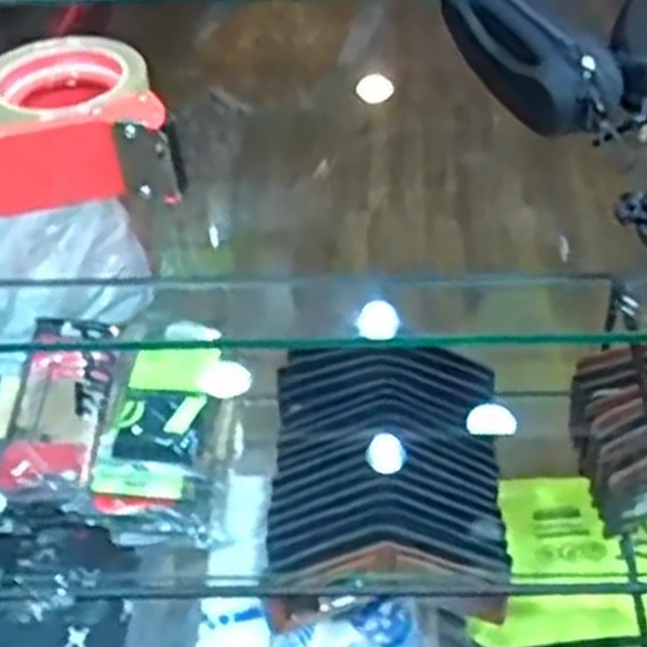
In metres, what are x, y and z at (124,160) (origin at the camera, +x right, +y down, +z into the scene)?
(-0.117, -0.096, 0.587)

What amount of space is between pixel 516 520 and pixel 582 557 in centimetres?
9.3

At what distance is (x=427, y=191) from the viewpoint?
236.2 cm

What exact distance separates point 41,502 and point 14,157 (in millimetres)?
463

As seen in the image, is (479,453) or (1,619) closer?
(479,453)

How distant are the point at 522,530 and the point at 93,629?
46.8cm

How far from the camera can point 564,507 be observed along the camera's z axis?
3.539 ft

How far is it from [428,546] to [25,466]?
0.385 metres

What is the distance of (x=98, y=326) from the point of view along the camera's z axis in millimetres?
1068

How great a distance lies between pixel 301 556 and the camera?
0.875 m

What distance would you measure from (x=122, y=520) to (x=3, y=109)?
486mm

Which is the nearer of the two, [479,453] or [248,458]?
[479,453]

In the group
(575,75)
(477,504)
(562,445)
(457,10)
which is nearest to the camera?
(575,75)

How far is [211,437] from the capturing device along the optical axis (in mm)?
971

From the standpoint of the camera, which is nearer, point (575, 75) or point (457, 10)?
point (575, 75)

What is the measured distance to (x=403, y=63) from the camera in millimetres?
2558

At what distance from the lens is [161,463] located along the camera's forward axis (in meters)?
0.928

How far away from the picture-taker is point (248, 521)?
44.49 inches

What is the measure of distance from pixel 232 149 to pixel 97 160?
7.213 ft

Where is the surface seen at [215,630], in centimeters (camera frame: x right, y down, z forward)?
(-11.2, 31.9, 104.2)

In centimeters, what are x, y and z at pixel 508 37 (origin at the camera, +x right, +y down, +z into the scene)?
(11.5, -17.7, 60.8)

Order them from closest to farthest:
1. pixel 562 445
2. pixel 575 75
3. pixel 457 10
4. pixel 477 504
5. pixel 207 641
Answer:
pixel 575 75 < pixel 457 10 < pixel 477 504 < pixel 207 641 < pixel 562 445

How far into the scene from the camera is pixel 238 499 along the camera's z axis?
1.134m
